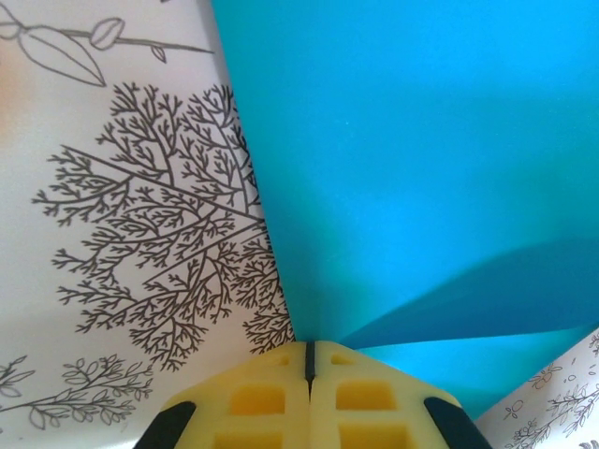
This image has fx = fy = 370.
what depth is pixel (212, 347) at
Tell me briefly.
Pixel (212, 347) sits 83 millimetres from the camera.
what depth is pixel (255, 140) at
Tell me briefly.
Pixel (255, 140) sits 71 millimetres from the camera.
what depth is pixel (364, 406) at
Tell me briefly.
Pixel (364, 406) sits 71 millimetres from the camera.
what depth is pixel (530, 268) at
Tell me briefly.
Pixel (530, 268) sits 110 millimetres from the camera.
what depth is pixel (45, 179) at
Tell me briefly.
Pixel (45, 179) sits 61 millimetres from the camera.
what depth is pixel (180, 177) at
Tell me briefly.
Pixel (180, 177) sits 69 millimetres from the camera.
